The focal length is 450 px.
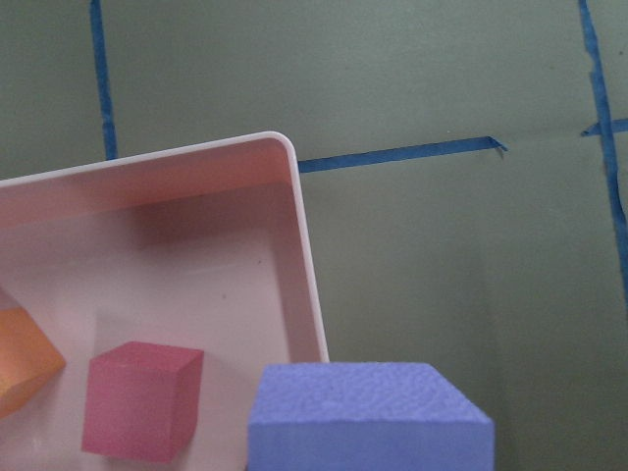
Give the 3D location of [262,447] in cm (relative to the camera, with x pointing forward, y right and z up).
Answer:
(9.3, -1.1, -4.4)

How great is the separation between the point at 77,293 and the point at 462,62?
36.7 cm

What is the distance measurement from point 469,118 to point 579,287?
159 mm

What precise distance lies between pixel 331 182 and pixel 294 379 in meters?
0.266

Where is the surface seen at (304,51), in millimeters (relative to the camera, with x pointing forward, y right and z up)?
(375, -9, 151)

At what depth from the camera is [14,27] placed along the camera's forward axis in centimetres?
39.0

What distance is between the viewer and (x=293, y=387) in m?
0.111

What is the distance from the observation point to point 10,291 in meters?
0.376

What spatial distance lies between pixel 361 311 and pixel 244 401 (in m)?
0.118

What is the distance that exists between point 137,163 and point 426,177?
0.216 m

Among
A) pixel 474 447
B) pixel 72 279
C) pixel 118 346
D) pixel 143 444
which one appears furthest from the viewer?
pixel 72 279

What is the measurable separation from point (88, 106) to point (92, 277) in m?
0.144

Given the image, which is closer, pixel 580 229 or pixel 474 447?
pixel 474 447

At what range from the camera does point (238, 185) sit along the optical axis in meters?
0.365

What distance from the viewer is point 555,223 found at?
1.173 feet

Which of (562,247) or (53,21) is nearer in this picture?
(562,247)

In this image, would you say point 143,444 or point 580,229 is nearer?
point 143,444

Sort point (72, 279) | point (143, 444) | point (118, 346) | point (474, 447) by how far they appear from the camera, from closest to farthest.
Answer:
point (474, 447), point (143, 444), point (118, 346), point (72, 279)

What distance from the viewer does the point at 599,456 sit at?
348mm

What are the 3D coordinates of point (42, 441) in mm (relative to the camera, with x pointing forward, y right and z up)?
(369, -223, -170)

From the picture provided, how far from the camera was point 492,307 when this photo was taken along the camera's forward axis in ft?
1.172

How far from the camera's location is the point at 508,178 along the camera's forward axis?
0.361 metres

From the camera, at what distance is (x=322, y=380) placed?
0.114 metres
